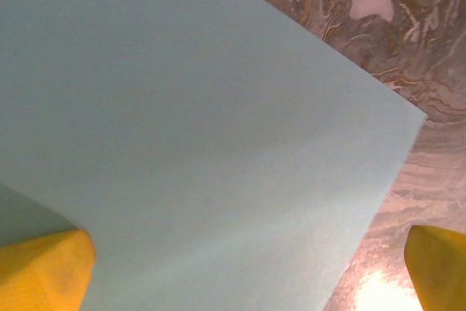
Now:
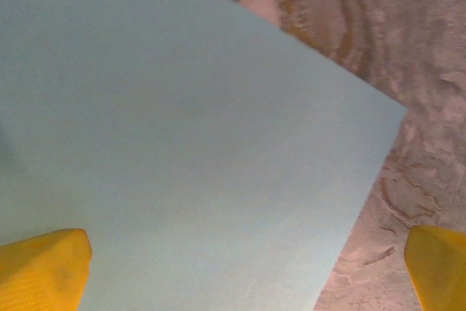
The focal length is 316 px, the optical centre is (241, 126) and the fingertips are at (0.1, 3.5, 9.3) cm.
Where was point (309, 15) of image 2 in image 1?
out of view
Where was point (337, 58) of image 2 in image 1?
[439, 12]
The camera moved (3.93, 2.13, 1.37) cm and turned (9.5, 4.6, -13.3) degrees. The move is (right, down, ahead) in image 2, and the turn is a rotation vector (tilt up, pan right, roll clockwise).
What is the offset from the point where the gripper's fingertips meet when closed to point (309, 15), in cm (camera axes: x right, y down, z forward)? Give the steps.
Match in image 1: out of view, so can't triangulate
Depth: about 11.7 cm
Right of the camera = (x - centre x) * depth / focal length = (309 - 241) * 11.7 / 316 = 2.5 cm
Down from the camera = (y - centre y) * depth / focal length = (15 - 126) * 11.7 / 316 = -4.1 cm
From the fingertips = (right, down, depth) - fingertips = (2.5, -4.1, 11.7) - (0.1, 3.5, 9.3) = (2.4, -7.6, 2.4) cm
Between the fingers? no
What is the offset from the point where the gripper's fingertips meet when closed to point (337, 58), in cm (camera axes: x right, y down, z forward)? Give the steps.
Match in image 1: (439, 12)
Lens distortion: small
With the camera's turn undone = (439, 12) rotated by (-9.5, -4.6, 13.3) degrees = (413, 113)
Parallax in x = 413 - 337 = 76 px
Pixels from centre = 413 - 241 = 172 px
Depth = (focal length * move right - pixels from centre * move ahead) / parallax = (316 * 3.93 - 172 * 1.37) / 76 = (1241.88 - 235.64) / 76 = 1006.24 / 76 = 13.2 cm
Right of the camera = (x - centre x) * depth / focal length = (337 - 241) * 13.2 / 316 = 4.0 cm
Down from the camera = (y - centre y) * depth / focal length = (58 - 126) * 13.2 / 316 = -2.8 cm
From the fingertips = (right, down, depth) - fingertips = (4.0, -2.8, 13.2) - (0.1, 3.5, 9.3) = (3.9, -6.3, 3.9) cm
Between the fingers? no
